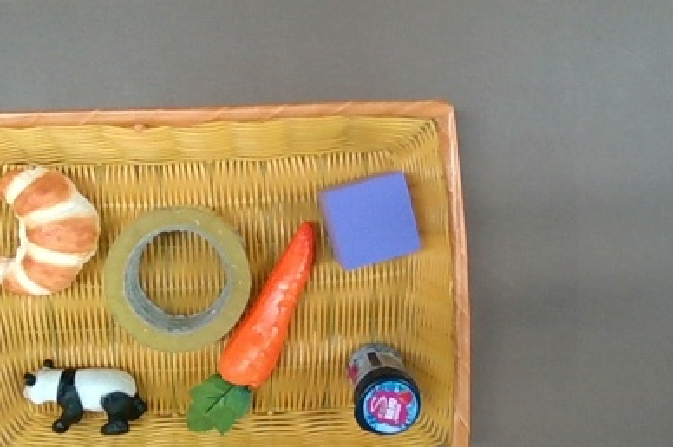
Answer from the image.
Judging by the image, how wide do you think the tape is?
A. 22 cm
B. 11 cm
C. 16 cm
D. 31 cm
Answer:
B
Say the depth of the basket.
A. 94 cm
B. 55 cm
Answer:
B
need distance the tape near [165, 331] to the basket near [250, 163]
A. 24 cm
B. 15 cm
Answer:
B
